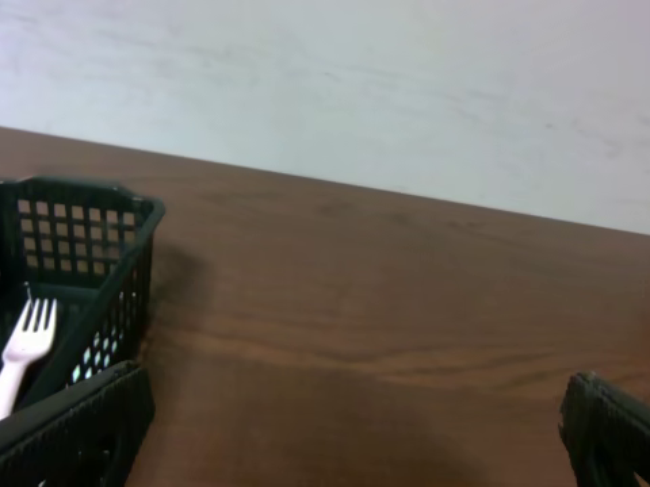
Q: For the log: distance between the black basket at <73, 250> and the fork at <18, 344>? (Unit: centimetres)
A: 7.7
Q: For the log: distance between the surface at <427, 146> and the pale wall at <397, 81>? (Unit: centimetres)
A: 9.5
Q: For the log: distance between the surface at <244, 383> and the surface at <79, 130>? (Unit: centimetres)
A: 46.8
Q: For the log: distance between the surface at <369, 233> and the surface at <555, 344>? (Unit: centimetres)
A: 22.6
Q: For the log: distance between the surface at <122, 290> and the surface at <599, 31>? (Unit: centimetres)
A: 57.9
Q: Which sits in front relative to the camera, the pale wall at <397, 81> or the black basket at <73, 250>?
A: black basket
